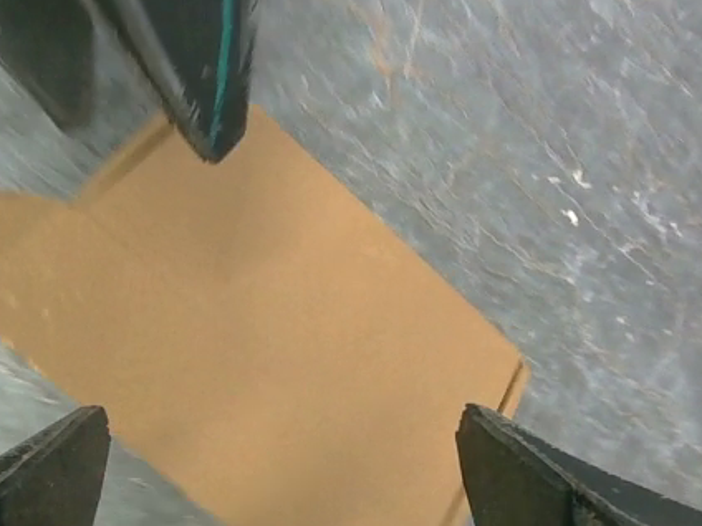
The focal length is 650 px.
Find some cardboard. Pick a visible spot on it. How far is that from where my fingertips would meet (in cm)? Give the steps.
Where the fingertips would meet: at (280, 422), depth ≈ 14.9 cm
Cardboard: at (313, 326), depth ≈ 30.2 cm
Forward = object depth - fingertip depth = 30.2 - 14.9 = 15.3 cm
Right of the fingertips ≈ 1.3 cm
Down from the fingertips ≈ -2.6 cm
Total distance = √(forward² + right² + down²) = √(15.3² + 1.3² + (-2.6)²) = 15.6 cm
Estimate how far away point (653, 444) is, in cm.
36.2
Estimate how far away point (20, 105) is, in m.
0.28
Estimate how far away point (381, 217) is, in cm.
32.5
